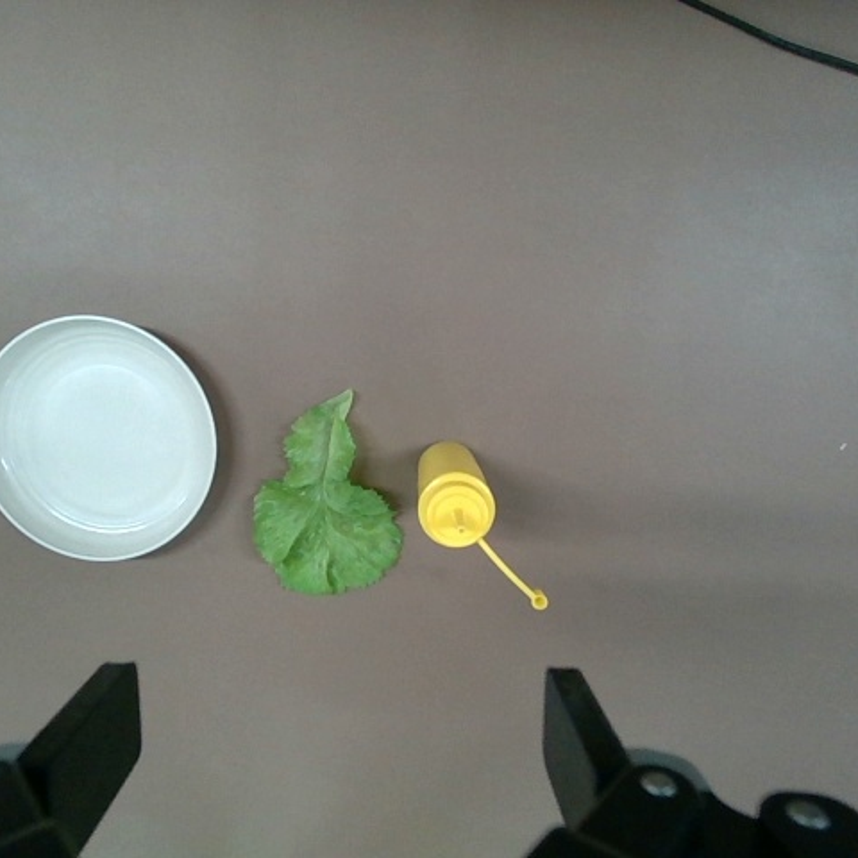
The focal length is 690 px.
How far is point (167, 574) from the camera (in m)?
0.589
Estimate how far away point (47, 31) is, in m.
0.525
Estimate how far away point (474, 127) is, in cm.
52.4
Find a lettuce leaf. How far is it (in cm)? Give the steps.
Location: (329, 510)
Endpoints: (290, 428), (347, 590)
Apparent size = sqrt((347 - 290)**2 + (590 - 428)**2) = 172 px
Physical size ~ 14.3 cm
Depth = focal length * physical size / apparent size = 690 * 14.3 / 172 = 57.4 cm
